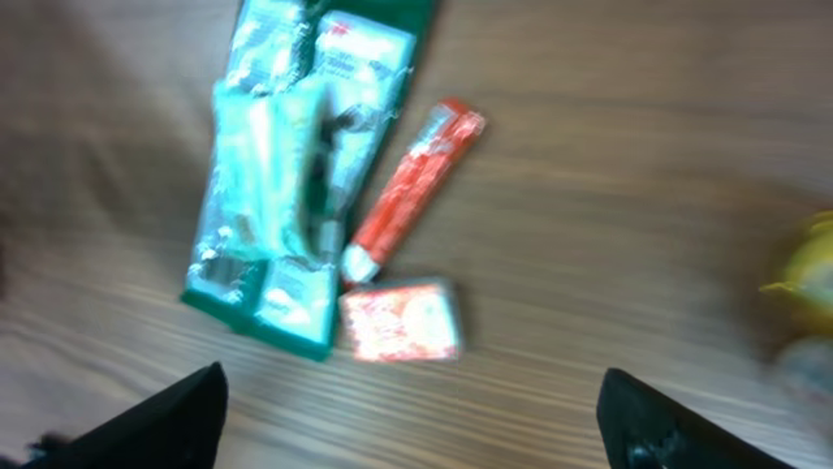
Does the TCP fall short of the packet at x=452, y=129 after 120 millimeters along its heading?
Yep.
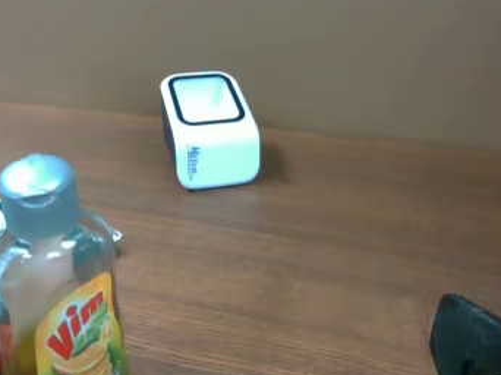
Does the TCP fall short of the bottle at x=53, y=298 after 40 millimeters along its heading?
Yep.
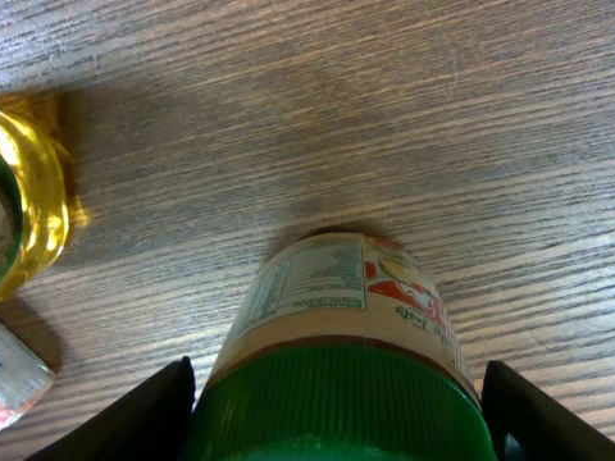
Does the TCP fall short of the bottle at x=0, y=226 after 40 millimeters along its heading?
Nope.
